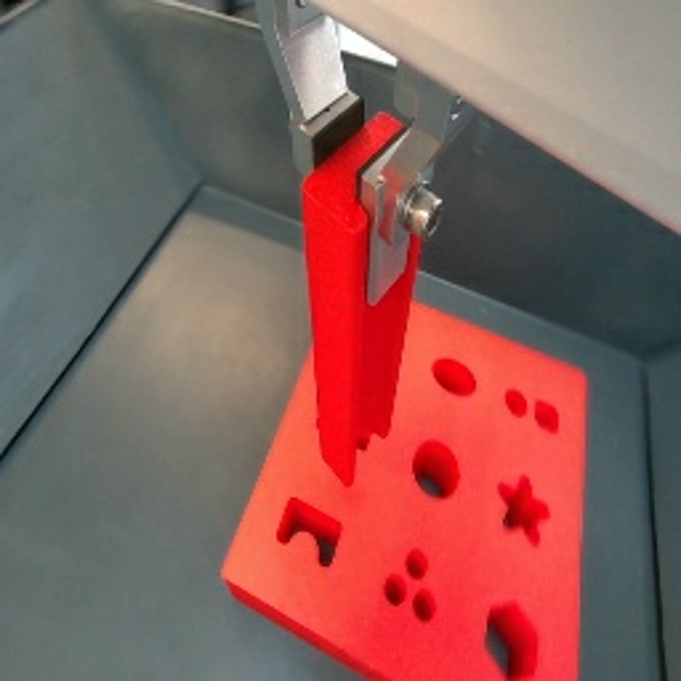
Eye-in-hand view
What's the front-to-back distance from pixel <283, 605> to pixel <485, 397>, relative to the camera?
Pixel <485, 397> is farther from the camera than pixel <283, 605> by 75 millimeters.
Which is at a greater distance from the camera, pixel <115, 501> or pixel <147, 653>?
Ranking pixel <115, 501> and pixel <147, 653> by depth, the farther comes out as pixel <115, 501>.
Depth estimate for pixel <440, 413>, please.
The depth of pixel <440, 413> is 336 millimeters.
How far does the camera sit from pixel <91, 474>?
From where the picture was taken, pixel <91, 474> is about 354 millimeters away.
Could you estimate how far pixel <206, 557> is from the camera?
Pixel <206, 557> is at a depth of 328 millimeters.
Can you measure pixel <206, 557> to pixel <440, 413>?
Pixel <440, 413> lies at a distance from pixel <206, 557> of about 206 millimeters.
